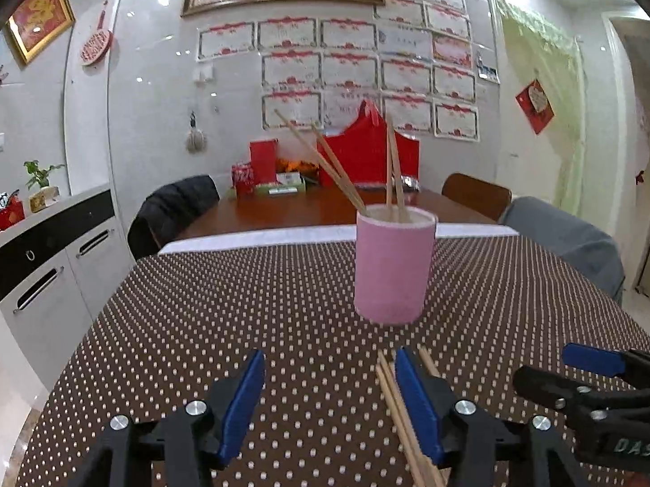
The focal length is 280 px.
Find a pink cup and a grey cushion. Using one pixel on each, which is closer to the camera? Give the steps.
Pink cup: pixel (394, 254), depth ≈ 24.5 cm
Grey cushion: pixel (561, 231), depth ≈ 50.8 cm
Depths: 24.5 < 50.8
Closer: pink cup
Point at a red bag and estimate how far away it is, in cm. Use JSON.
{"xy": [359, 147], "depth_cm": 97.4}
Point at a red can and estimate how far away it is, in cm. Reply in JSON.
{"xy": [242, 173], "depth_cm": 84.8}
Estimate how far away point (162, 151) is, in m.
1.02
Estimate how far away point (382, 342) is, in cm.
25.8
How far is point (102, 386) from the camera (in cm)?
18.6
